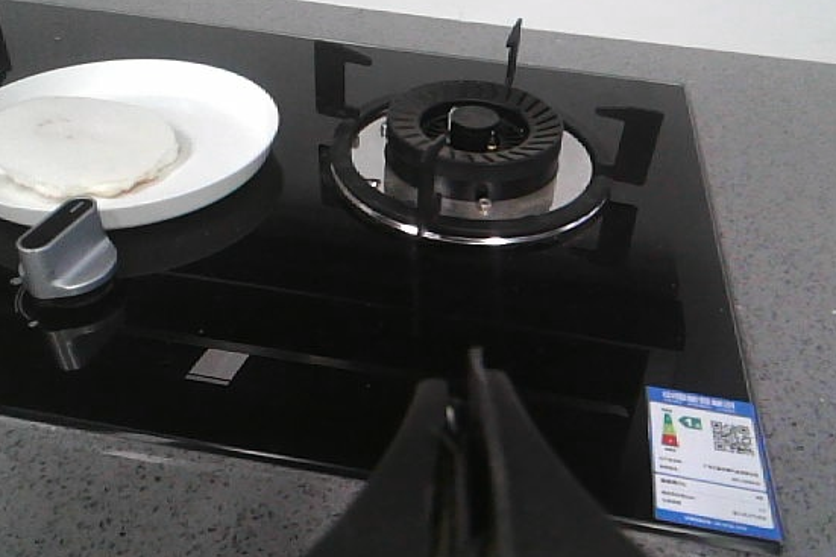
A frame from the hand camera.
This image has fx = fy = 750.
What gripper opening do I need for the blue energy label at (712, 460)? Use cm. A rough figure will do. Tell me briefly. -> Somewhere near 5 centimetres.
